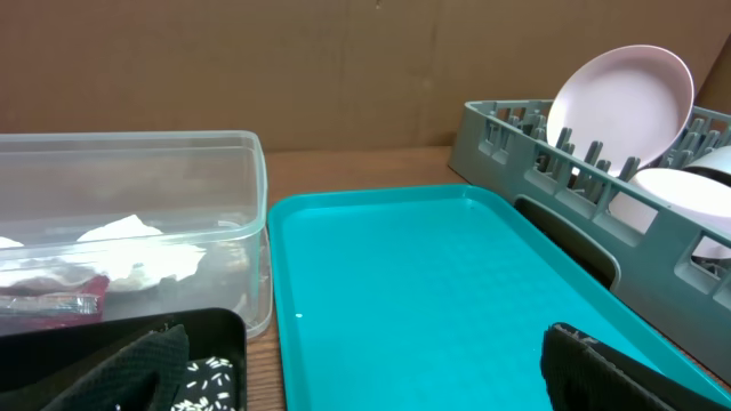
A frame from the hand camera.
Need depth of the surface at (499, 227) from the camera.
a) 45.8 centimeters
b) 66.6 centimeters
a)
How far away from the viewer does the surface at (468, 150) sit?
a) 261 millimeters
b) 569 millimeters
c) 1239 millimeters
b)
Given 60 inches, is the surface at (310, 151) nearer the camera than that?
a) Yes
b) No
a)
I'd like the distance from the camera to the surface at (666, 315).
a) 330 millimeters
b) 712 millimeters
a)
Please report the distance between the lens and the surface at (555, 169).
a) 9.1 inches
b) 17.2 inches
b)
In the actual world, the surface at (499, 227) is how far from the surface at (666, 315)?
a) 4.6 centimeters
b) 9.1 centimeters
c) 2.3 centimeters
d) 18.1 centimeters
d)
